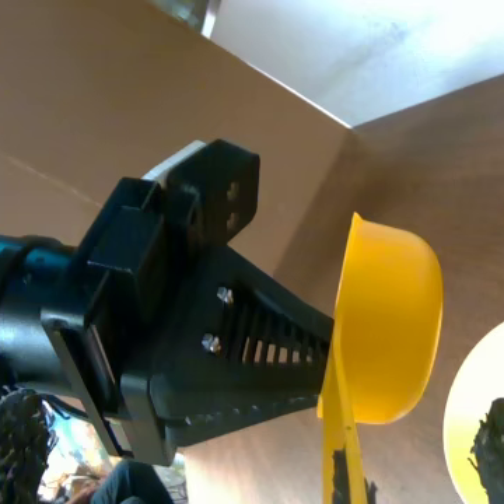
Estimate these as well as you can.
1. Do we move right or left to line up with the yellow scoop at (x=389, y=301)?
right
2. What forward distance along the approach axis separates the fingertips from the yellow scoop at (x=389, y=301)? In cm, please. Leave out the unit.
4.3
